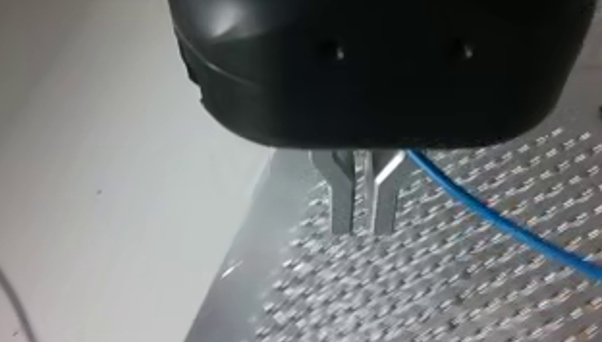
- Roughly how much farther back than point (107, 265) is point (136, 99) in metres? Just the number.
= 0.29
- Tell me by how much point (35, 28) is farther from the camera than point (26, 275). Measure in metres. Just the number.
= 0.60
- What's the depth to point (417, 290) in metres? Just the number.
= 0.41
